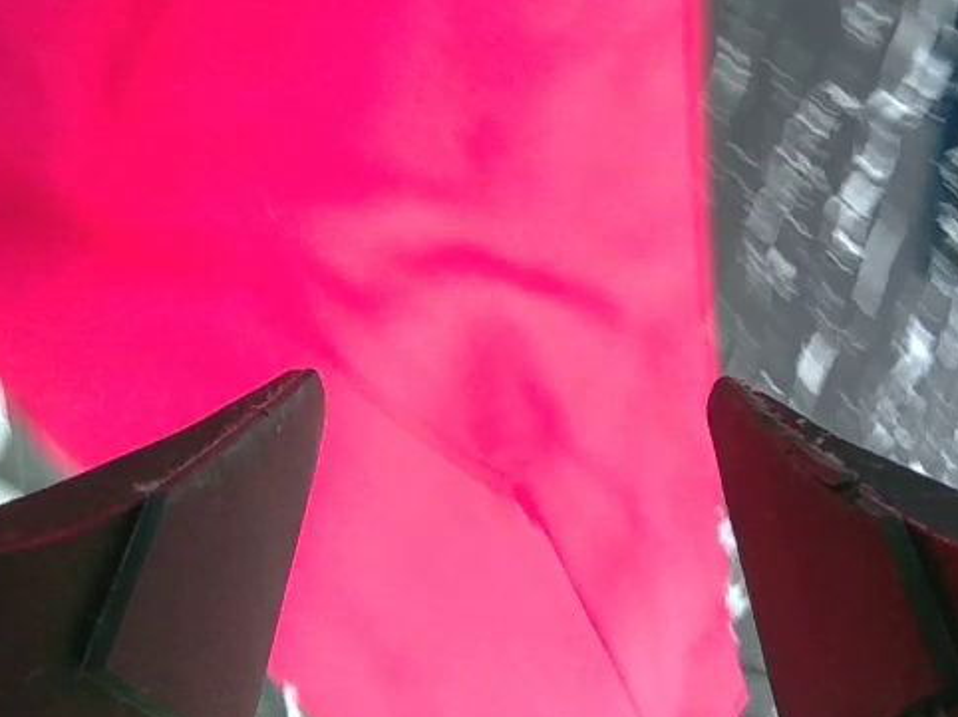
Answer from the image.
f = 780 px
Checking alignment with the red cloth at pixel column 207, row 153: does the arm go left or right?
left
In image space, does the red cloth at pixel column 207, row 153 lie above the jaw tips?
yes
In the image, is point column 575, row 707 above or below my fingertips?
below
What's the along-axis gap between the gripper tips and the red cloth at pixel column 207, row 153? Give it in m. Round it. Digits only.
0.06
